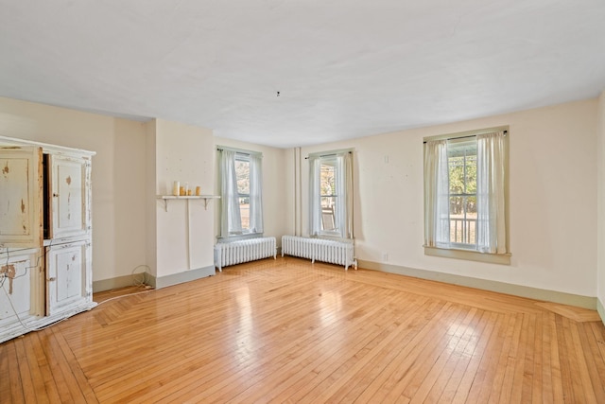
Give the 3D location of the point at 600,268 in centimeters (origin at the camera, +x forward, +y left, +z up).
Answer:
(337, -363, -81)

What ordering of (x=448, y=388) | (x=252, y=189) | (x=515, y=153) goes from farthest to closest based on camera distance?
1. (x=252, y=189)
2. (x=515, y=153)
3. (x=448, y=388)

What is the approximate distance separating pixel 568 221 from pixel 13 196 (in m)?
6.53

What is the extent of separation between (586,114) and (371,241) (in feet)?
11.7

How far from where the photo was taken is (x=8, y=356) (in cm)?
247

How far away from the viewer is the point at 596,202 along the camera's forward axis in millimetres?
3469

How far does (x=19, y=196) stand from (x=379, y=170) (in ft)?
16.9

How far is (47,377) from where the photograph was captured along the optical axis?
2.20 m

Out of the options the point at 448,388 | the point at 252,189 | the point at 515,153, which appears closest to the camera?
the point at 448,388

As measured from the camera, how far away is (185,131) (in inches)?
187

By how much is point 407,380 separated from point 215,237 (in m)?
4.38

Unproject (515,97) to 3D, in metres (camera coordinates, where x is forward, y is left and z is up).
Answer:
(3.45, -2.65, 1.29)

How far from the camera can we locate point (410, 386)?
2.08 metres

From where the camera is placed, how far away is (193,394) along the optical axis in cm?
200

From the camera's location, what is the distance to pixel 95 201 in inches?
163

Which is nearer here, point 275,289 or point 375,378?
point 375,378

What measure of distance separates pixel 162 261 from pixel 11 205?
77.5 inches

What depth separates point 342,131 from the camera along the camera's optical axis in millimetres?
5211

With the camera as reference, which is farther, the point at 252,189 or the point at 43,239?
the point at 252,189

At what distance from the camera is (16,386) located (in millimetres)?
2080

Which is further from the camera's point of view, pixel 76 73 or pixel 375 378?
pixel 76 73

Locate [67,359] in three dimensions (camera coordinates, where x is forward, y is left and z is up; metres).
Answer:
(2.45, 2.07, -1.39)

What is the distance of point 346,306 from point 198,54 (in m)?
3.28
